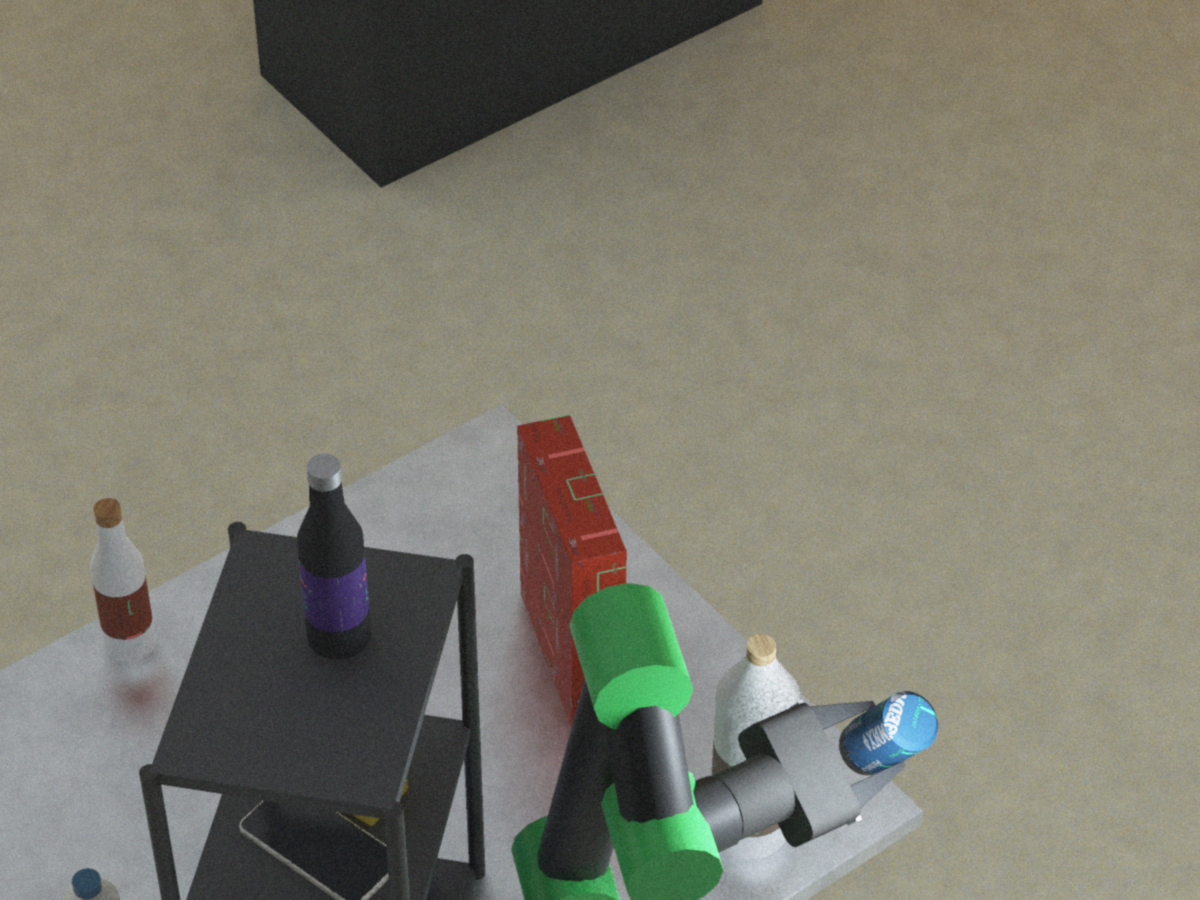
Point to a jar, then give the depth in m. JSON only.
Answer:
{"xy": [888, 733], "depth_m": 2.911}

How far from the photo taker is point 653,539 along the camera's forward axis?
4.489 m

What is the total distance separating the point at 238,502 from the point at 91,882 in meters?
1.549

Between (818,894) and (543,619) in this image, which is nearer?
(543,619)

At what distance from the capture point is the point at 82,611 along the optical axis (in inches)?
172.56

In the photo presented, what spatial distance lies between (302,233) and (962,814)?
1.575 meters

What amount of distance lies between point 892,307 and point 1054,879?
3.777 ft

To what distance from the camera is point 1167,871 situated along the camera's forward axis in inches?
160.25

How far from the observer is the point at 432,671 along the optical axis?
2.725m

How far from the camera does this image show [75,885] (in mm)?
3029

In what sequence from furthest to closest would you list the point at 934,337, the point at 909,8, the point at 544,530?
the point at 909,8 > the point at 934,337 > the point at 544,530

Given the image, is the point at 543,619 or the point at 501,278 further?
the point at 501,278

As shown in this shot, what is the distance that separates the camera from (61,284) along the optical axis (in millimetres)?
4872

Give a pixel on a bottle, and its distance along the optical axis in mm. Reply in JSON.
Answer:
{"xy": [120, 588], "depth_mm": 3298}

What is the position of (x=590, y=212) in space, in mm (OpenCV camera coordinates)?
(-16, -404, 5003)

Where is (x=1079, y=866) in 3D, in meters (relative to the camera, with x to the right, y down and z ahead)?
(0.665, 0.577, 4.075)

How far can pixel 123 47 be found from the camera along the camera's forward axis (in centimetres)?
530.2

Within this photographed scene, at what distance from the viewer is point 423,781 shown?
115.98 inches

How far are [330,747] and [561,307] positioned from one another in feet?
7.359
